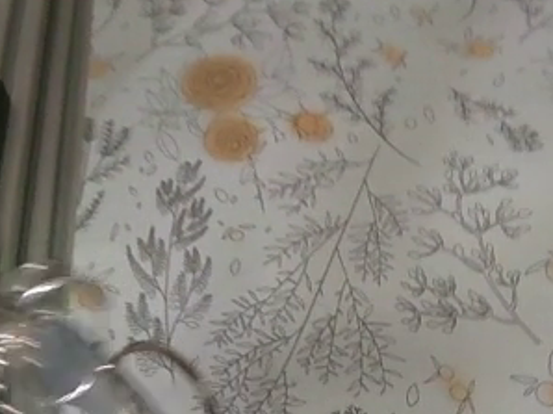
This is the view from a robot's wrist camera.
Depth of pixel (160, 17) minus depth of pixel (114, 168) (millimetres)?

70 millimetres

How far into the scene is pixel (141, 364), counting from the camera (millimetres)?

276 millimetres

From where this photo was taken, how far away is pixel (386, 136) (millimetres)?

355 millimetres

Is pixel (229, 77) or pixel (38, 275) the nearer one?

pixel (38, 275)

i need the depth for pixel (453, 199)
[millimetres]

331 millimetres

